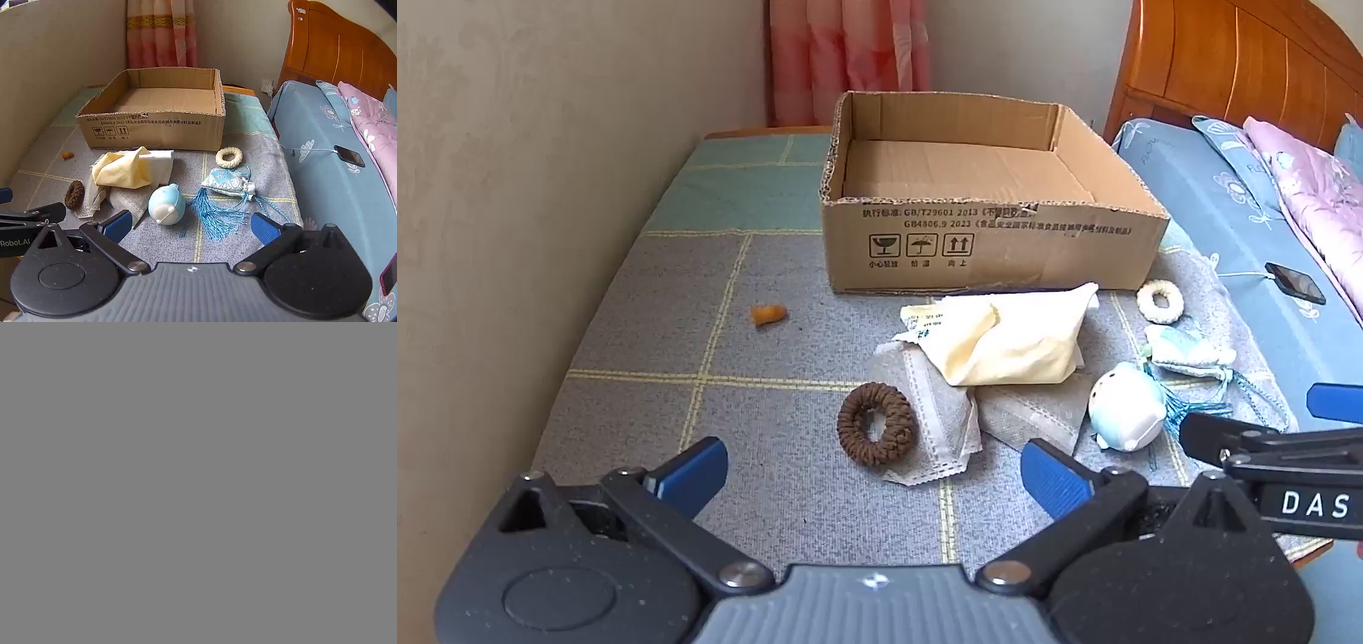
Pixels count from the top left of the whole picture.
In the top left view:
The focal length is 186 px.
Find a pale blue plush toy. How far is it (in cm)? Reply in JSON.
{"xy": [167, 204], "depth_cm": 20.4}
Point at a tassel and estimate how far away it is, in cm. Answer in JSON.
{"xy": [218, 218], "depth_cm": 23.9}
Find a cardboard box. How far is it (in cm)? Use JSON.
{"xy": [154, 129], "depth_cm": 28.2}
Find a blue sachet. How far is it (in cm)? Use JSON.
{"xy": [227, 182], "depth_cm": 25.3}
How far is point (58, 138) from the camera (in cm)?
34.1
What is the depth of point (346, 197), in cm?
42.6
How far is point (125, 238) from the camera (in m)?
0.214
